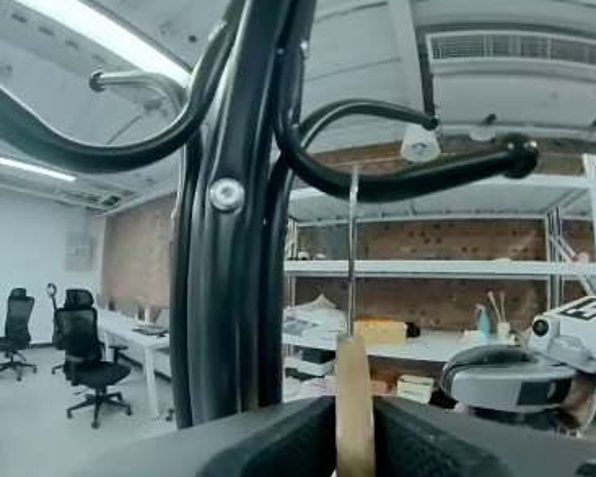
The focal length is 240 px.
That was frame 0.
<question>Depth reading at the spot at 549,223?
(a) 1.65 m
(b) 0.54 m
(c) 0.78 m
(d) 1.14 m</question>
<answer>(d)</answer>
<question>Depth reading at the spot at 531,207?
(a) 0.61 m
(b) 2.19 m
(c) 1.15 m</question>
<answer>(c)</answer>
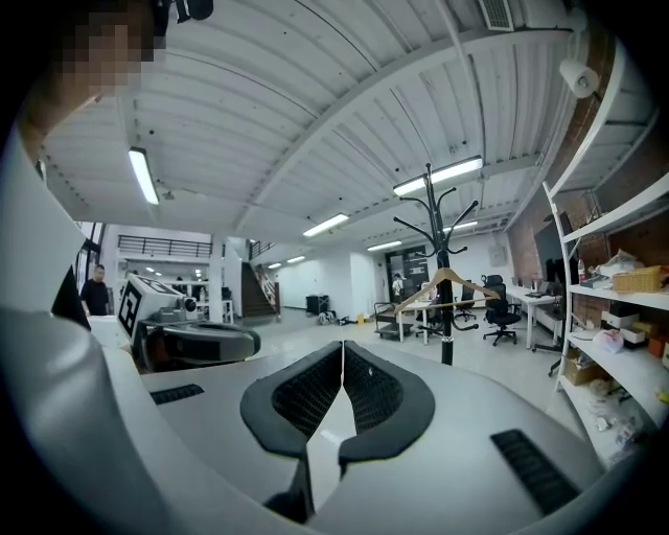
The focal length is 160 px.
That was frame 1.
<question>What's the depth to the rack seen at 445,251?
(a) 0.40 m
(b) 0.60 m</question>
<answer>(b)</answer>
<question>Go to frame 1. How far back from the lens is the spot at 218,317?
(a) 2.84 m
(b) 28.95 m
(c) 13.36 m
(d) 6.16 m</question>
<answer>(a)</answer>
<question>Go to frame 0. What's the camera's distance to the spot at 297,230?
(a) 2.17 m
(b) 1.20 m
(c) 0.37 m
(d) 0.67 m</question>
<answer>(a)</answer>
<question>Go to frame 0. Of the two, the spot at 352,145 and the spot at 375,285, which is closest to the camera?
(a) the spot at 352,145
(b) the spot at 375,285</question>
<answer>(b)</answer>
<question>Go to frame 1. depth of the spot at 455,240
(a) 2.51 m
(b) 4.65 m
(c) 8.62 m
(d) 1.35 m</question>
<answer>(b)</answer>
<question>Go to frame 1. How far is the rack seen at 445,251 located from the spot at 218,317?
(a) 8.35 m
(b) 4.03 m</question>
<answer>(b)</answer>
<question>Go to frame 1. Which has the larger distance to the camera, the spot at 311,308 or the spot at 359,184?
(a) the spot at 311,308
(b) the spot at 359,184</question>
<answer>(a)</answer>
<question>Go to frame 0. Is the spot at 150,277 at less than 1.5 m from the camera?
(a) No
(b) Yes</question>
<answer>(a)</answer>
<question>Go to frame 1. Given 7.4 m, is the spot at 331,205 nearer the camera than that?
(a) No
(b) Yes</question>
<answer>(b)</answer>
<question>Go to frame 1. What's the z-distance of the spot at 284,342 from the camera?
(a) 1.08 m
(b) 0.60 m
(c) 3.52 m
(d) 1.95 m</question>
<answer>(c)</answer>
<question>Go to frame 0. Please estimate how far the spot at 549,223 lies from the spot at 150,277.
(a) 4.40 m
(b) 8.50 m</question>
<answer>(a)</answer>
